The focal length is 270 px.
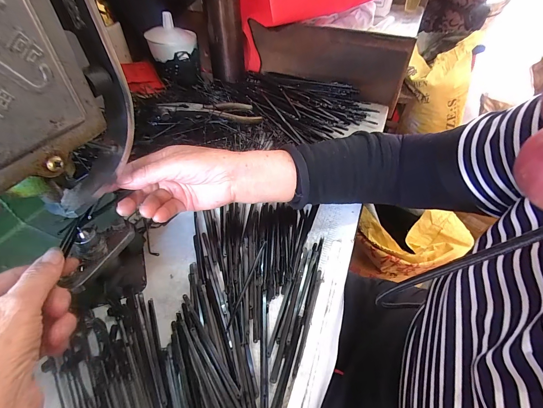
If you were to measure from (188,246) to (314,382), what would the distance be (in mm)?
179

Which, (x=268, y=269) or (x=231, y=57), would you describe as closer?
(x=268, y=269)

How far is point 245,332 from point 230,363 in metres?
0.027

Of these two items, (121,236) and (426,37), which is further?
(426,37)

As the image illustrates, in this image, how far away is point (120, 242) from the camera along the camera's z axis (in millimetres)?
266

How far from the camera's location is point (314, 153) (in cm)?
30.0

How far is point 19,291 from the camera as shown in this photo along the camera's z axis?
16.9cm

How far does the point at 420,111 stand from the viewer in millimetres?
1446

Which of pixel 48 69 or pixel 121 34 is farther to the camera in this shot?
pixel 121 34

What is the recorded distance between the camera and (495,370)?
0.162m

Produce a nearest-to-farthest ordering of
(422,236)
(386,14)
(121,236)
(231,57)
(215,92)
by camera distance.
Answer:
(121,236) < (215,92) < (231,57) < (422,236) < (386,14)

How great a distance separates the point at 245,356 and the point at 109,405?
103mm

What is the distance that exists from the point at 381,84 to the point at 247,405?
0.552 m

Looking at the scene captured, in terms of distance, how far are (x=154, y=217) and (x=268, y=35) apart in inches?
18.69

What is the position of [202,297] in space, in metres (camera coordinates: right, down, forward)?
(-0.065, 0.087, 0.255)

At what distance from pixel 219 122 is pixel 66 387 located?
33.5 cm

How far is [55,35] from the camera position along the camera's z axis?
0.493ft

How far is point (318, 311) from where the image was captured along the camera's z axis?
25.0cm

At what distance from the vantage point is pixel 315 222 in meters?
0.328

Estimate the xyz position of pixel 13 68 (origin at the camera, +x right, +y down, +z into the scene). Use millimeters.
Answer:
(-126, -66, 133)

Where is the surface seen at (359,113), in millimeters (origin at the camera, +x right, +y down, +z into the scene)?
(159, -164, 494)

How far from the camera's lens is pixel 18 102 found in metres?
0.139

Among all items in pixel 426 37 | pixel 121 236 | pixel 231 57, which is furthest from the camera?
pixel 426 37
